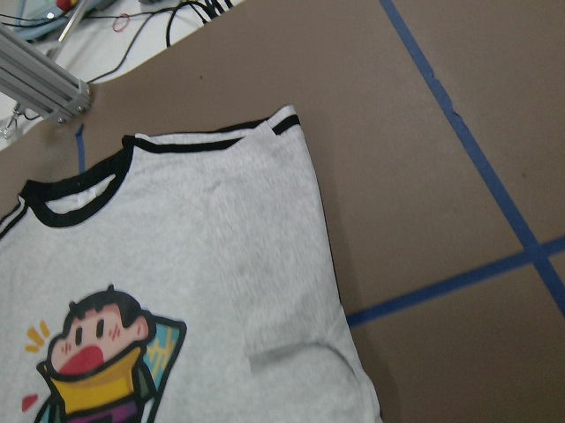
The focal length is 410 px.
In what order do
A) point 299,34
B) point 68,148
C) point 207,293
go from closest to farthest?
point 207,293 → point 299,34 → point 68,148

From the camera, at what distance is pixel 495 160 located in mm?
317

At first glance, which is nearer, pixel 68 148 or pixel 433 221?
pixel 433 221

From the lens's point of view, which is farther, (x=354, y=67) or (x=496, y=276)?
(x=354, y=67)

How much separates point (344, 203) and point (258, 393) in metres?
0.172

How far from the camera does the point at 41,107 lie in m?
0.517

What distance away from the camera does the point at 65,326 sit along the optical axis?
428mm

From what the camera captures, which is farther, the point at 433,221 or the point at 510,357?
the point at 433,221

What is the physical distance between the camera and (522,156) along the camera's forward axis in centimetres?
31.0

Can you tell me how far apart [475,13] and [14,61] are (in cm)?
47.8

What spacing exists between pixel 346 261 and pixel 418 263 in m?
0.056

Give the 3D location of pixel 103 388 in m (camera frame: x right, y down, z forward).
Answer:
(-0.170, 0.168, 0.384)

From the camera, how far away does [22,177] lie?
1.802ft

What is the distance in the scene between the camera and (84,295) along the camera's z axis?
43.3 centimetres

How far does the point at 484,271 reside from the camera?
0.963ft

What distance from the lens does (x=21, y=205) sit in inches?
20.56

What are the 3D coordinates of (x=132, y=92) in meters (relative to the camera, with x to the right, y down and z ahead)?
(-0.192, -0.151, 0.519)

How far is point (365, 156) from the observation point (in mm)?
362

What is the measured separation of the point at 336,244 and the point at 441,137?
12.5cm

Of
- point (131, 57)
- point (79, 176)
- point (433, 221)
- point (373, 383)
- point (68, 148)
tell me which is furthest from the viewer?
point (131, 57)

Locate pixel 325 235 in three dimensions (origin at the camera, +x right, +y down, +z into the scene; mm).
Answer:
(35, 22, 346)

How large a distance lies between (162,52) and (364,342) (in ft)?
1.408

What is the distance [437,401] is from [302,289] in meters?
0.124
